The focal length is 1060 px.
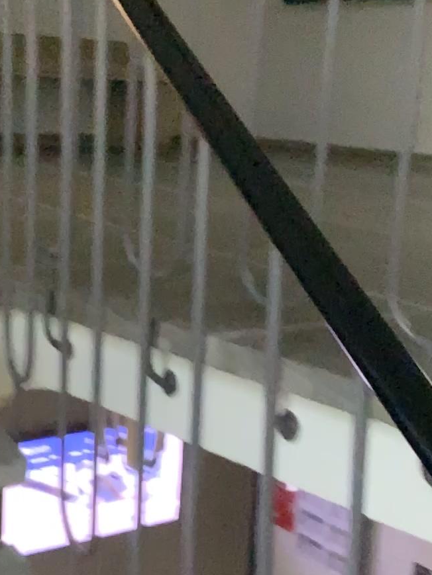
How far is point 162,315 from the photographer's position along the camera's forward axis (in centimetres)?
207

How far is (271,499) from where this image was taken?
101 cm

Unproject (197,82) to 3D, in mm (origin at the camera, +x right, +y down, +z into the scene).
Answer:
(-19, -207, 1066)

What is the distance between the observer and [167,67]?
1052 millimetres

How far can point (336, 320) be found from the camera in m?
0.86

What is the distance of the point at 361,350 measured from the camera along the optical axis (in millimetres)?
810

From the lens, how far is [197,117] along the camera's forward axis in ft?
3.52

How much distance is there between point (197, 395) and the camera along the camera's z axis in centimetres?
128

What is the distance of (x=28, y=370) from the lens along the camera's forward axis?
1.99 meters

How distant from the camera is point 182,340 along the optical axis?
1.93m
